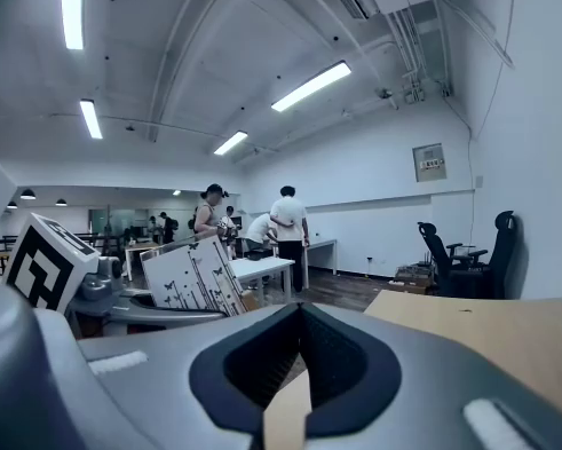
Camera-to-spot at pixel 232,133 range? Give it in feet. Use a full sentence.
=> Relative to the camera, the spot at pixel 232,133 sits at a depth of 11.8 ft.
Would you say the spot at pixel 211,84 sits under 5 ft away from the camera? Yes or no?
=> no
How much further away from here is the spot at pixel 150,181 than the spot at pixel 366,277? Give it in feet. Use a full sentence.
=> The difference in camera distance, the spot at pixel 150,181 minus the spot at pixel 366,277, is 2.9 ft.
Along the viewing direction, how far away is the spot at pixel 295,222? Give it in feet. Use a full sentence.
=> The photo places the spot at pixel 295,222 at a depth of 8.3 ft.
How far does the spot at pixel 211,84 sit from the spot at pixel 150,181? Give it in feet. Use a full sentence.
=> Measured in 3D, the distance from the spot at pixel 150,181 to the spot at pixel 211,84 is 9.2 ft.
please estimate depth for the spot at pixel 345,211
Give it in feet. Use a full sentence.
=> The depth at the spot at pixel 345,211 is 10.1 ft.
